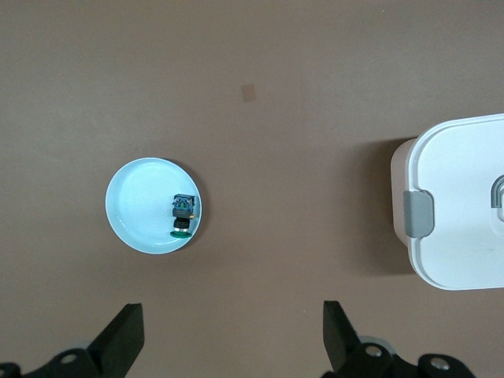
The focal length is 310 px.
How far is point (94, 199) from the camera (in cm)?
59.5
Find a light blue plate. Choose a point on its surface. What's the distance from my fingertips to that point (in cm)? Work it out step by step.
Where the fingertips would meet: at (235, 307), depth ≈ 16.4 cm
Light blue plate: at (142, 189), depth ≈ 58.3 cm
Forward = object depth − fingertip depth = 58.3 − 16.4 = 41.9 cm
Right of the fingertips ≈ -20.3 cm
Down from the fingertips ≈ -6.8 cm
Straight-line distance = √(forward² + right² + down²) = √(41.9² + (-20.3)² + (-6.8)²) = 47.1 cm
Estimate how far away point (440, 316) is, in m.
0.58
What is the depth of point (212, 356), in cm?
62.9
